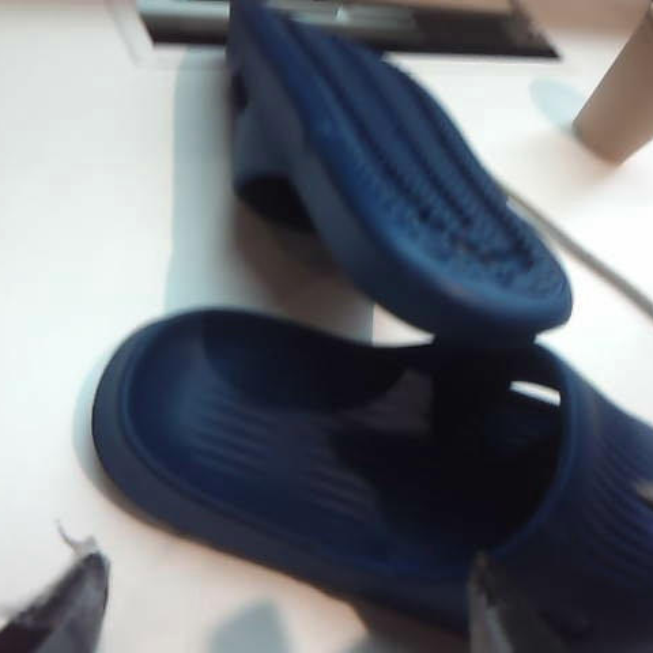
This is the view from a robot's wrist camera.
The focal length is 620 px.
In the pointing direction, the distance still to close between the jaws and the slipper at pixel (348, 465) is 4.7 inches.
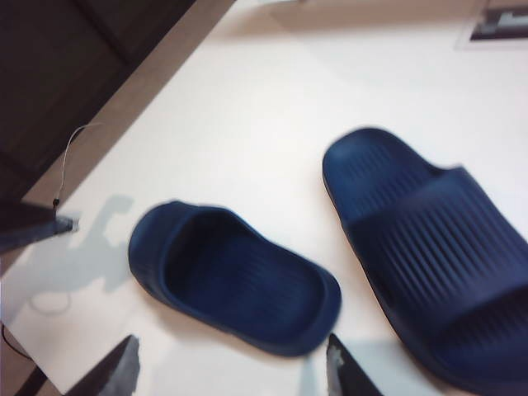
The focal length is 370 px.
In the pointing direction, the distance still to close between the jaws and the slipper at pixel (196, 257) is 9.8 inches.
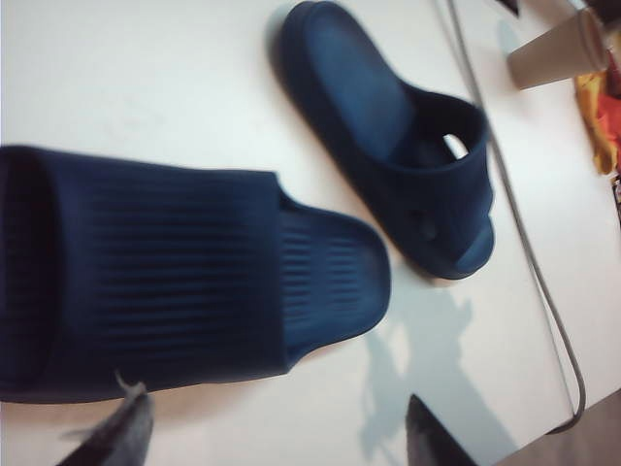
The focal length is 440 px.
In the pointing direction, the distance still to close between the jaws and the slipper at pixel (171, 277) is 3.1 inches.
